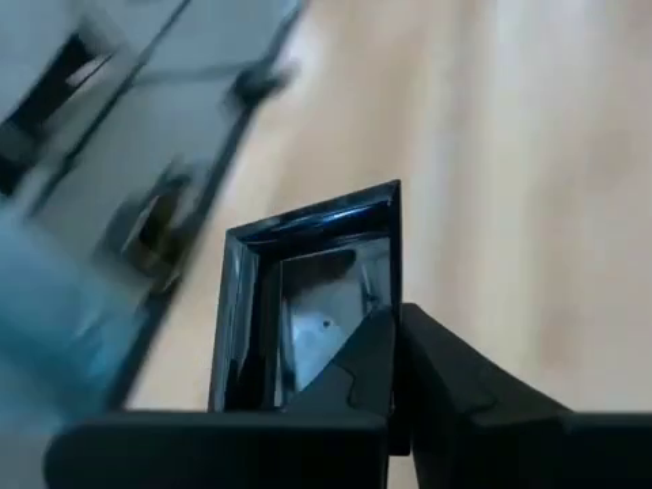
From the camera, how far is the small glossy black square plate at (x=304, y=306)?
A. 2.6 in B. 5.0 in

B

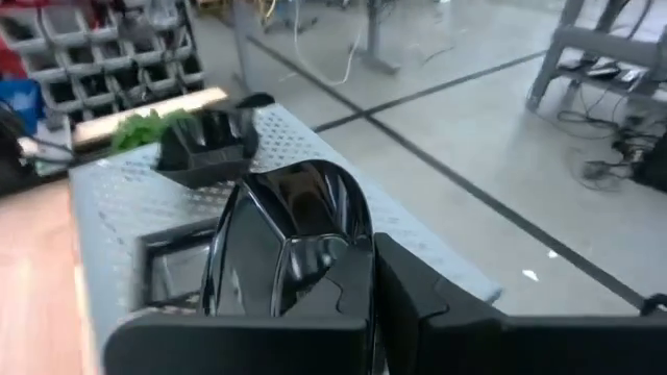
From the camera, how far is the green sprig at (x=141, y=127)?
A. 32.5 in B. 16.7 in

B

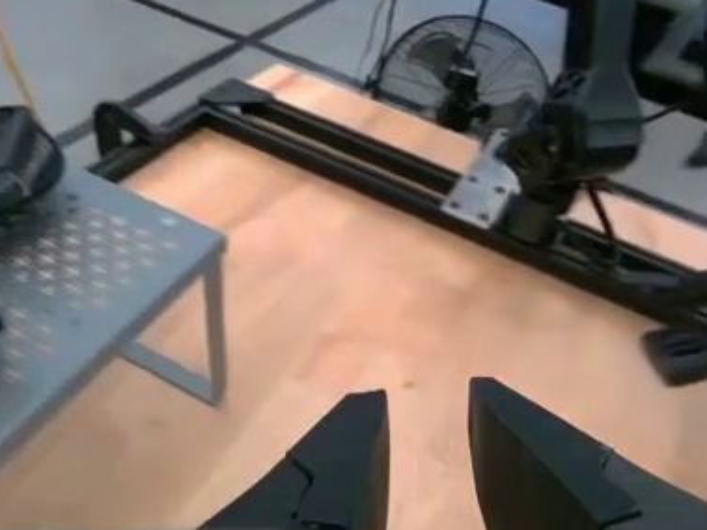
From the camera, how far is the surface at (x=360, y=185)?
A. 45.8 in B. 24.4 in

B

